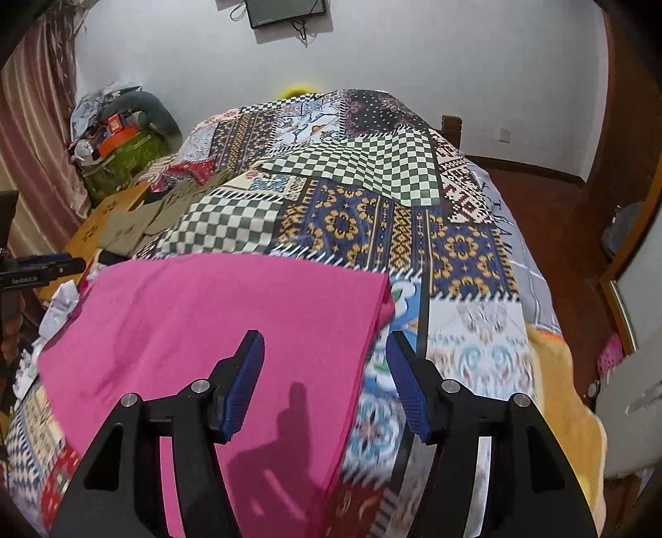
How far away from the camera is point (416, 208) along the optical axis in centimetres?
33.1

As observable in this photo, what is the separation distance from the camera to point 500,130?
3.667 feet

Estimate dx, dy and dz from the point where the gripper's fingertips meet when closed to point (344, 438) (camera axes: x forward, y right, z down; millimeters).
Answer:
(10, 13, 68)

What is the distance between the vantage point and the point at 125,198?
67.5 centimetres

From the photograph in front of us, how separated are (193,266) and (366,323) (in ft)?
0.542

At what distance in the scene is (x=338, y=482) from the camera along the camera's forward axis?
12.4 centimetres

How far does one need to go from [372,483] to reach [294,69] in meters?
1.571

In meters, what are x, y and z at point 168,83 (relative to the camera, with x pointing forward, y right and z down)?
(1.059, -0.992, -1.225)

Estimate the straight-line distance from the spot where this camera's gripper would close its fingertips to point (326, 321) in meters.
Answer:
0.070

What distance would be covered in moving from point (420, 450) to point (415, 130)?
0.483 m

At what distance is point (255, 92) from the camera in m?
1.165

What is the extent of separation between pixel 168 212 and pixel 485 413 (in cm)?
53.6

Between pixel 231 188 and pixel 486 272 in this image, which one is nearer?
pixel 486 272

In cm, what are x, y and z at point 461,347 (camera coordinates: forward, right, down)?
(18.4, 11.4, 6.0)

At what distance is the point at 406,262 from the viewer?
270 millimetres

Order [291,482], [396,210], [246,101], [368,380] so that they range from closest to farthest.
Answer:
[291,482], [368,380], [396,210], [246,101]

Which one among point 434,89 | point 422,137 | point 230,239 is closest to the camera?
point 230,239

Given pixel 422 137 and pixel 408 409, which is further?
pixel 422 137

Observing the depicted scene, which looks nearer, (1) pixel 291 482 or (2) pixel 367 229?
(1) pixel 291 482

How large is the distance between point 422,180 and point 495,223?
0.408 ft

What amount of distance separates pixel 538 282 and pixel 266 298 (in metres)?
0.328

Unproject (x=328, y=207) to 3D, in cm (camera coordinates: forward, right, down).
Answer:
(30.7, 0.6, -8.2)

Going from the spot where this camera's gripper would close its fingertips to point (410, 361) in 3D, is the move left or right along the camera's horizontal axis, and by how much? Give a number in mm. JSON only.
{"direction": "right", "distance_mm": 31}

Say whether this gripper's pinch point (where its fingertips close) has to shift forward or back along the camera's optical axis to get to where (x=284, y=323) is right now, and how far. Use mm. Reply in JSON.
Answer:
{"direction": "forward", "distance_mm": 61}

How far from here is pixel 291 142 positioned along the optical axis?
50.2 centimetres

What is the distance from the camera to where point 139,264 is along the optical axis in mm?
243

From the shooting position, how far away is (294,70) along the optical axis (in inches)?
41.47
